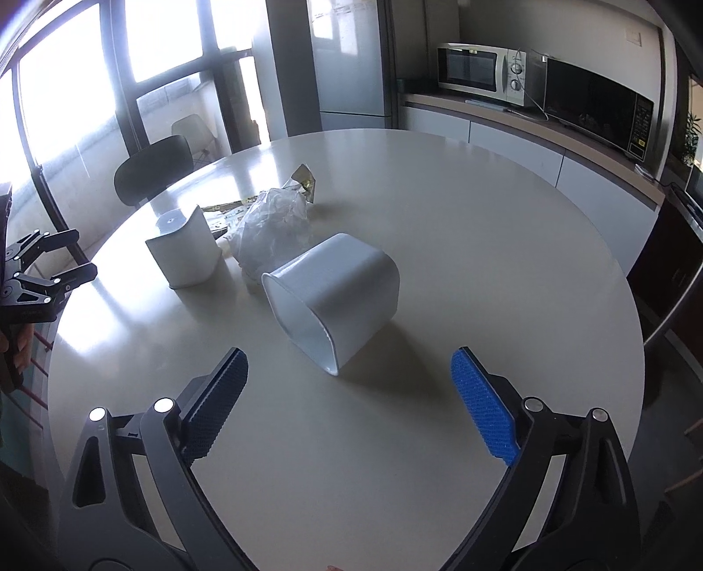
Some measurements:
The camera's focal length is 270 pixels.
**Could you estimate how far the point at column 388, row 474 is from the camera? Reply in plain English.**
It's roughly 11.2cm from the lens.

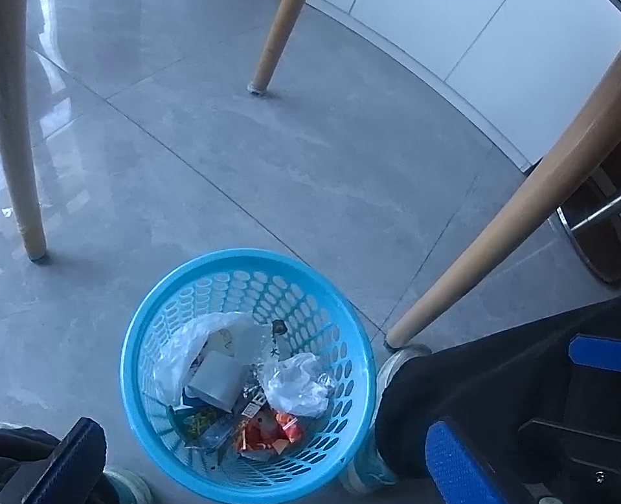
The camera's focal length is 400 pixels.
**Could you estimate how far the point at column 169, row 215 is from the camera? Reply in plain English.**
It's roughly 70.3cm from the lens.

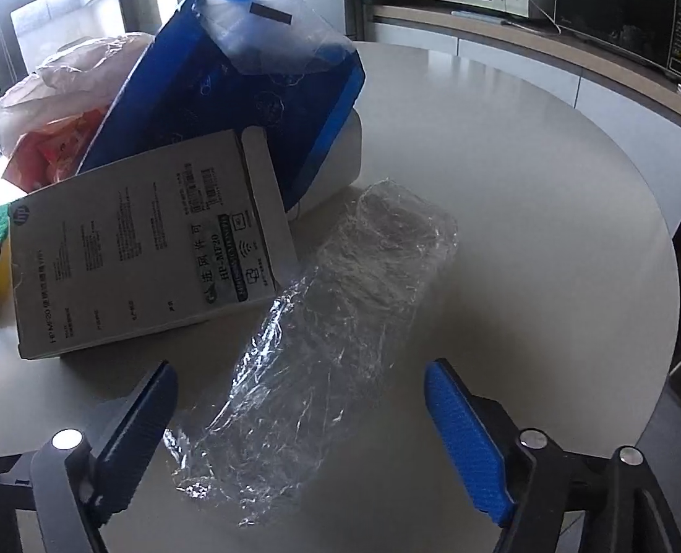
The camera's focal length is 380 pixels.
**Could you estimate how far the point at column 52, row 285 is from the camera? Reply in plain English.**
It's roughly 12.5cm from the lens.

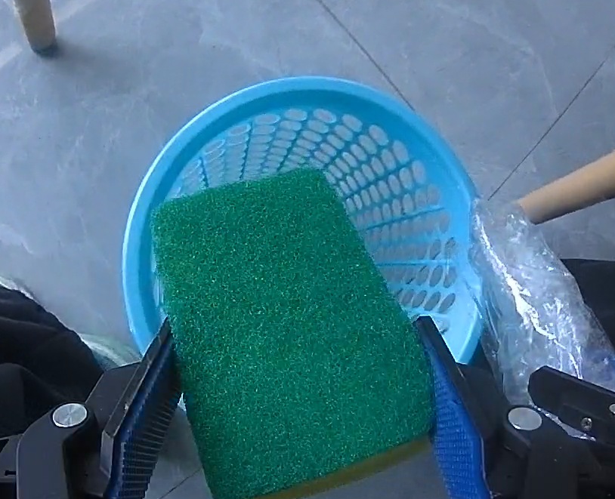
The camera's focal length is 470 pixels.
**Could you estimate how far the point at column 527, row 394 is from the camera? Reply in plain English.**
It's roughly 17.8cm from the lens.

